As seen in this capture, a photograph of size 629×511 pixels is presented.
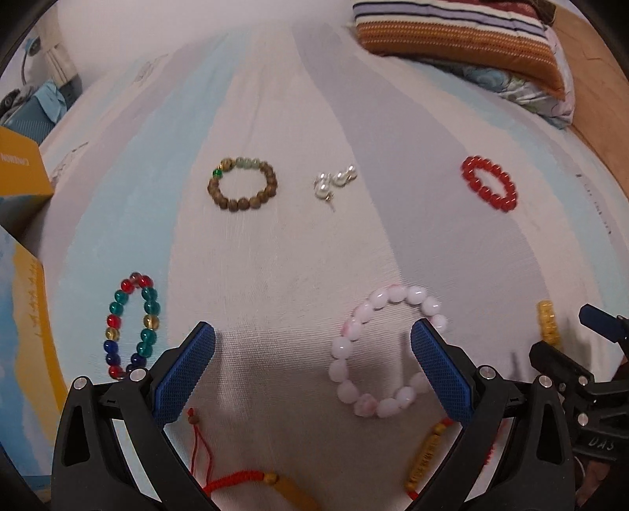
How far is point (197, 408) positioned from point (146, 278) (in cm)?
9.1

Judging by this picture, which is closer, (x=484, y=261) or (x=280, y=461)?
(x=280, y=461)

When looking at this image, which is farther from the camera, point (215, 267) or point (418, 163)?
point (418, 163)

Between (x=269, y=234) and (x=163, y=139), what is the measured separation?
22.7 cm

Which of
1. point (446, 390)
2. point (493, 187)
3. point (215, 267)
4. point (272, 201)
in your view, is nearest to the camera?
point (446, 390)

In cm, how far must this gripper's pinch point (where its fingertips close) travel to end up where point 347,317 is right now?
2.0

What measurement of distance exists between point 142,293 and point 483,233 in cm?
25.7

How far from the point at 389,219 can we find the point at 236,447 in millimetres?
175

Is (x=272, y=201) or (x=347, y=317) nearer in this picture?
(x=347, y=317)

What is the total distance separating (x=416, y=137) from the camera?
0.748ft

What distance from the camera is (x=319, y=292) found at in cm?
13.8

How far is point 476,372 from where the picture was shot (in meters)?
0.063

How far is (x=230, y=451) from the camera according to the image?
0.092 meters

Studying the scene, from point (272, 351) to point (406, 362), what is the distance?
74mm

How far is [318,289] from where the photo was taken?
0.139m

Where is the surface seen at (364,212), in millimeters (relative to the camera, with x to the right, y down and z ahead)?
(37, -33, 168)

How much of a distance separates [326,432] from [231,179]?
0.189 m

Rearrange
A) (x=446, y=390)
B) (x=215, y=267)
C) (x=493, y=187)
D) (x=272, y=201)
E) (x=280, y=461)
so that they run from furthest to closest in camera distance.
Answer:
(x=493, y=187) > (x=272, y=201) > (x=215, y=267) > (x=280, y=461) > (x=446, y=390)

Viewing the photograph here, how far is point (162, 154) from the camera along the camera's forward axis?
21.7cm

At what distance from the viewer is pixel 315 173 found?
18.7 cm

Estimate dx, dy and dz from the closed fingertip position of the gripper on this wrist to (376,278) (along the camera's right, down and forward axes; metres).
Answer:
(0.039, -0.022, 0.012)

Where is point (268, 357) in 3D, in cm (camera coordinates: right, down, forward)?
(-2.4, 5.3, 12.0)

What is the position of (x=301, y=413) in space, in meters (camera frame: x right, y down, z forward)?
(-0.006, 0.080, 0.105)

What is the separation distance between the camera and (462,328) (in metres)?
0.127

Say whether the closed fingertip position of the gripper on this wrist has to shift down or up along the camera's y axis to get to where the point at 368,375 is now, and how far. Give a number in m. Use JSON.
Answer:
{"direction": "down", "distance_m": 0.028}

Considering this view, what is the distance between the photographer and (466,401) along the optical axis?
0.055 metres

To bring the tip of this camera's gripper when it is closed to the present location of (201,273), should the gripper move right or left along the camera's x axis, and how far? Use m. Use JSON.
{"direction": "left", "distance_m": 0.070}
